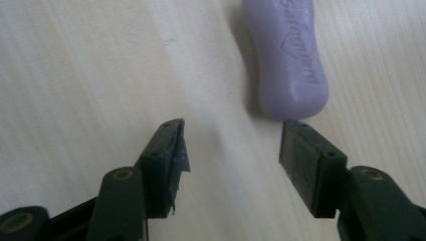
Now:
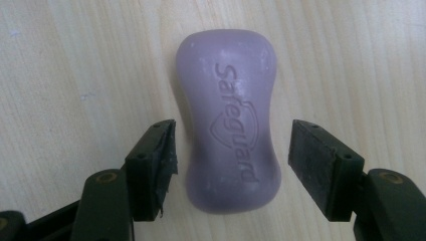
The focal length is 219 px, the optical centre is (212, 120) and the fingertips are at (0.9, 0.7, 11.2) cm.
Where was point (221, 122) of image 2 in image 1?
[288, 40]
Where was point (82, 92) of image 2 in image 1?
[165, 39]
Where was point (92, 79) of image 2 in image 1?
[171, 28]
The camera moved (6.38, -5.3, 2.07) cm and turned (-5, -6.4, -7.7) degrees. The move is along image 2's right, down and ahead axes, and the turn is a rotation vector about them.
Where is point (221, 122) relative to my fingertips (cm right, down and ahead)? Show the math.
In image 1: (288, 40)
Lens distortion: small
Corrected for the turn = (288, 40) rotated by (5, 6.4, 7.7) degrees = (332, 27)
Disparity in x = 332 - 221 = 111 px
Pixels from centre = 332 - 212 = 120 px
Depth = (focal length * move right - pixels from centre * move ahead) / disparity = (219 * 6.38 - 120 * 2.07) / 111 = (1397.22 - 248.4) / 111 = 1148.82 / 111 = 10.3 cm
Right of the camera = (x - centre x) * depth / focal length = (221 - 212) * 10.3 / 219 = 0.4 cm
Down from the camera = (y - centre y) * depth / focal length = (122 - 120) * 10.3 / 219 = 0.1 cm
From the fingertips = (right, down, depth) - fingertips = (0.4, 0.1, 10.3) - (0.9, 0.7, 11.2) = (-0.5, -0.6, -0.9) cm
Would the fingertips close on that exact spot? yes
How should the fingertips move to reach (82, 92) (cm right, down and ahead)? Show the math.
In image 1: (165, 39)
Lens distortion: small
Corrected for the turn = (165, 39) rotated by (5, 6.4, 7.7) degrees = (201, 14)
Disparity in x = 201 - 82 = 119 px
Pixels from centre = 201 - 212 = -11 px
Depth = (focal length * move right - pixels from centre * move ahead) / disparity = (219 * 6.38 - (-11) * 2.07) / 119 = (1397.22 - (-22.77)) / 119 = 1419.99 / 119 = 11.9 cm
Right of the camera = (x - centre x) * depth / focal length = (82 - 212) * 11.9 / 219 = -7.1 cm
Down from the camera = (y - centre y) * depth / focal length = (92 - 120) * 11.9 / 219 = -1.5 cm
From the fingertips = (right, down, depth) - fingertips = (-7.1, -1.5, 11.9) - (0.9, 0.7, 11.2) = (-8.0, -2.2, 0.7) cm
Would the fingertips close on that exact spot? no
